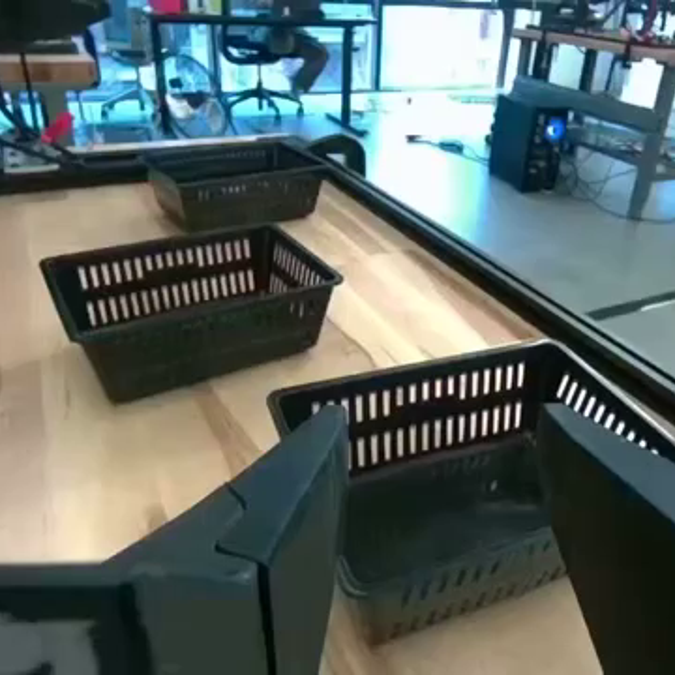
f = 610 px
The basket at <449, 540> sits 27.0 centimeters from the camera.
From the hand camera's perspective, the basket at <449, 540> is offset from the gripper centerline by 12.5 centimeters down.
